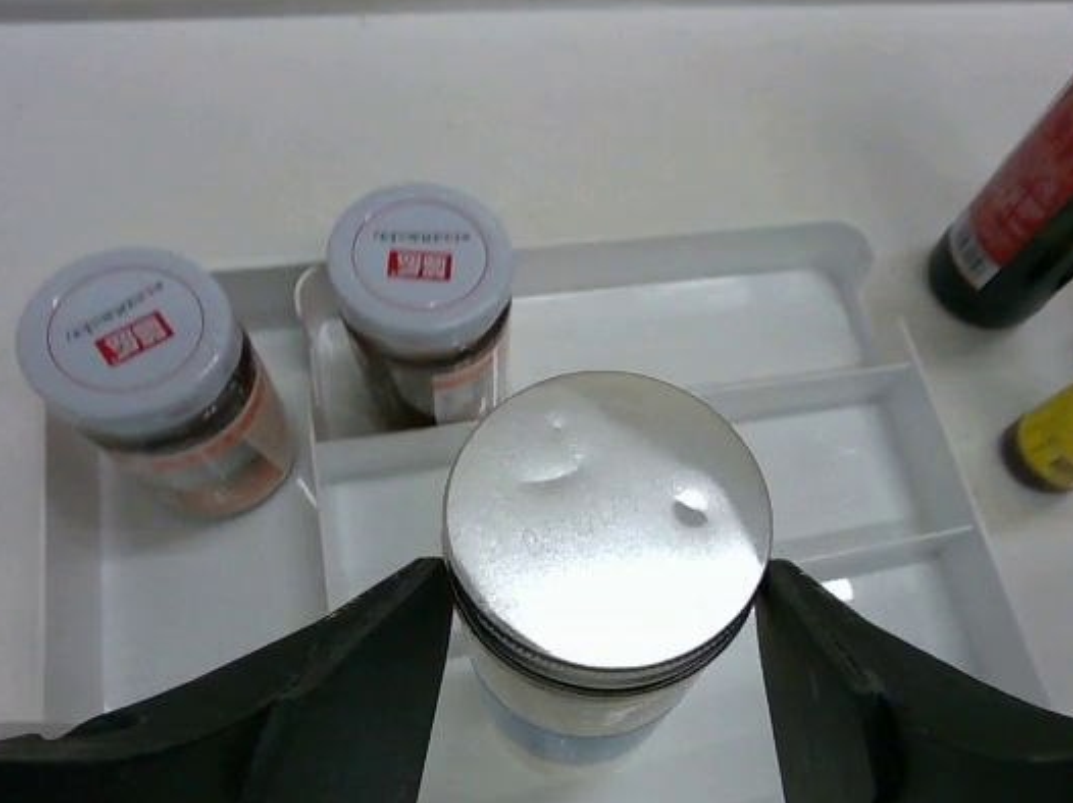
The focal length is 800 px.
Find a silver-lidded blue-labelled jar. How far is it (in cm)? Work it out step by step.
Location: (608, 528)
Opposite edges: (455, 600), (770, 522)
Apparent size = √((770 - 455)² + (600 - 522)²) = 325 px
Physical size ≈ 5.5 cm
Depth = focal length × physical size / apparent size = 800 × 5.5 / 325 = 13.5 cm
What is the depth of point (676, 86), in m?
0.45
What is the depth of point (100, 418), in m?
0.23
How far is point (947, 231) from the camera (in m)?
0.41
